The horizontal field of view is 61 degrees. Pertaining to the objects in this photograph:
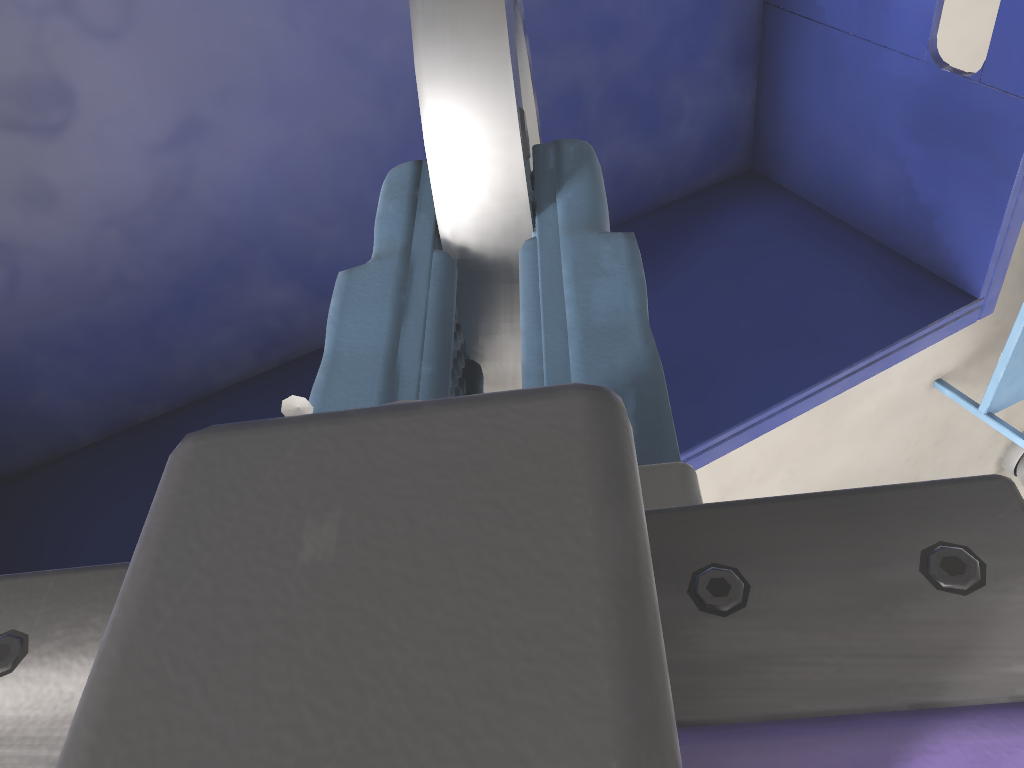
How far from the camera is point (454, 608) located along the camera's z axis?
46 millimetres

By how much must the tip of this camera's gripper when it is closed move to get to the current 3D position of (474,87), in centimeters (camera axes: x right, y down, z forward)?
(-0.3, -1.3, -3.1)

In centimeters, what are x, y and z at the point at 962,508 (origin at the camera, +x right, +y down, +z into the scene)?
(3.7, 1.0, 7.0)

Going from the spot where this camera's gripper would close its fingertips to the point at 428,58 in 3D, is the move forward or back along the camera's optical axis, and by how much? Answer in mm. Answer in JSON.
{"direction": "back", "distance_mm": 31}

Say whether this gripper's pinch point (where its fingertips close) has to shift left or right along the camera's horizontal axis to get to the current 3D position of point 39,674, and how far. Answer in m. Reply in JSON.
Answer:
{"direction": "left", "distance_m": 0.037}

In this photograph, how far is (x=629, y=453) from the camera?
2.10 inches

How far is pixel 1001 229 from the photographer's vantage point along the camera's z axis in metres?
0.406

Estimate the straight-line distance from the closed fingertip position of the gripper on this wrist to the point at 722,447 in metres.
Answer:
0.265

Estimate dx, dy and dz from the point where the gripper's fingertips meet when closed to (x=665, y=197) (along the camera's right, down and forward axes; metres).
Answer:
(0.096, -0.084, 0.374)

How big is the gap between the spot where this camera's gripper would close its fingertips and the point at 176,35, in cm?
25.9

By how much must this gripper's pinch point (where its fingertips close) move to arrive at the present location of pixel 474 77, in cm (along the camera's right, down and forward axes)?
(-0.3, -1.4, -3.1)

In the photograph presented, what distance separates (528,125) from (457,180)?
75 millimetres

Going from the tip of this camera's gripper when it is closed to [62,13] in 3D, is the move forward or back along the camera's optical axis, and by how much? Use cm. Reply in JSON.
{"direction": "forward", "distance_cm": 17.0}

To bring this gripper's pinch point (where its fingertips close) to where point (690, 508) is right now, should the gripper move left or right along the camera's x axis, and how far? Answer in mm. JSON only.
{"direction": "right", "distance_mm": 17}

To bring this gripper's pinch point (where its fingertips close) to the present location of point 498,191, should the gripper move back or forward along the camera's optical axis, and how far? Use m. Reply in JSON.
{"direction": "back", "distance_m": 0.029}

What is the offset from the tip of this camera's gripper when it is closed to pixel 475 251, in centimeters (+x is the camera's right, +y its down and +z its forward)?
(-0.3, 1.0, -2.5)

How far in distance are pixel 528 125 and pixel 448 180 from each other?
75 millimetres

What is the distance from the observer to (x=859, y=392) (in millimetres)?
2034

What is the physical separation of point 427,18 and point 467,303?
0.138 ft

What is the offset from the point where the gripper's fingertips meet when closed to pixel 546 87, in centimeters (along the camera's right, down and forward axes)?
(2.0, -12.2, 29.0)
